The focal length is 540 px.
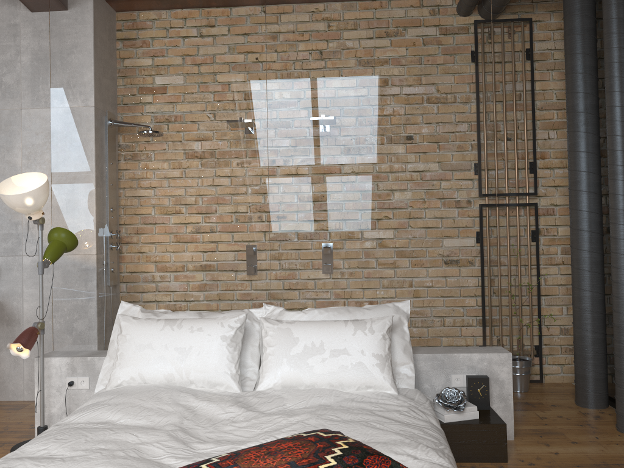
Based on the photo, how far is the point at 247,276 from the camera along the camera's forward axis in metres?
3.40

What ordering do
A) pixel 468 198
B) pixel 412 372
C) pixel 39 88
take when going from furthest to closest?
pixel 39 88
pixel 468 198
pixel 412 372

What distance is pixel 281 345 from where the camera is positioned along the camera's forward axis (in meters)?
2.80

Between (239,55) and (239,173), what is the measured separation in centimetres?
75

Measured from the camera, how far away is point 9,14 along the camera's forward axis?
4180 mm

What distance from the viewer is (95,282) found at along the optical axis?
11.3 feet

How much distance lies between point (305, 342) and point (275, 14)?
2.06 meters

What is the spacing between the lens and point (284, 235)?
3391 millimetres

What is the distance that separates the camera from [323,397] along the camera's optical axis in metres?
2.59

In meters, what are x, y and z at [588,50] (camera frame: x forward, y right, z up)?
(3.66, 1.88, 1.25)

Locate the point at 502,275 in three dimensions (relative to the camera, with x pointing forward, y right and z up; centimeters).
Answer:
(426, 150, -33)

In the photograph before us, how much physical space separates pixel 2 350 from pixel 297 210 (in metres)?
2.61

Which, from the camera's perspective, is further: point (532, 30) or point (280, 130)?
point (532, 30)

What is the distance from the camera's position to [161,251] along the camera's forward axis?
3.43 m

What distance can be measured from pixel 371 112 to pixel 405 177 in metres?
0.46

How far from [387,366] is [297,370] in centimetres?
46

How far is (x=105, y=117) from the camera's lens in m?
3.47

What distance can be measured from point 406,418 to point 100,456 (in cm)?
124

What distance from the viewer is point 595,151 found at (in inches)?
144

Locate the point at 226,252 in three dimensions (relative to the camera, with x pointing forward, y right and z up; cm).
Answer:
(341, -54, -12)

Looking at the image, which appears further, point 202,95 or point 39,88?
point 39,88

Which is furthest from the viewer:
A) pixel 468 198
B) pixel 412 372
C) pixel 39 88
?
pixel 39 88

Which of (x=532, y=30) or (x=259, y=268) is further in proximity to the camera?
(x=532, y=30)
